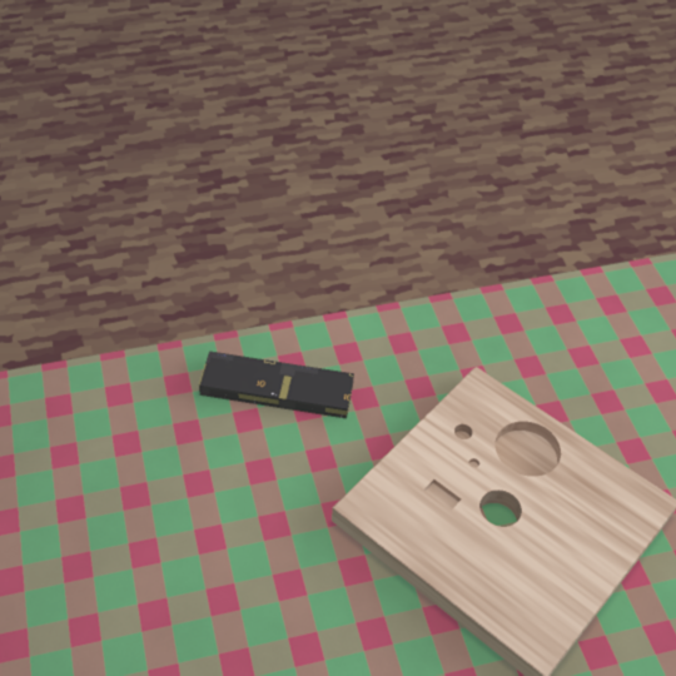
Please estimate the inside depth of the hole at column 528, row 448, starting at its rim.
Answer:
1.0 centimeters
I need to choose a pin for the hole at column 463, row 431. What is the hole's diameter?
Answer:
1.1 centimeters
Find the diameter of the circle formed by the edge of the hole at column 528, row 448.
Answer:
3.8 centimeters
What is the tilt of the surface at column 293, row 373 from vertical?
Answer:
90 degrees
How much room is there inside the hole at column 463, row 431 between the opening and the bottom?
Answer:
0.8 centimeters
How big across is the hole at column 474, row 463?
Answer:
0.6 centimeters
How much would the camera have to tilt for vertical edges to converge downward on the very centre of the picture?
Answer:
39 degrees
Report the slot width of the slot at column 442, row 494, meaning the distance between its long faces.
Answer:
1.0 centimeters
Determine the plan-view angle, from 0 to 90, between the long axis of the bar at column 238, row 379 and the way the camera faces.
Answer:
84 degrees
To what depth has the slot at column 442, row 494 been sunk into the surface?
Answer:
0.5 centimeters
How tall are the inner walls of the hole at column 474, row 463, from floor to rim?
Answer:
0.4 centimeters
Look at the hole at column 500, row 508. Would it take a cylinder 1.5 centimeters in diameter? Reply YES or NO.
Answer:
YES
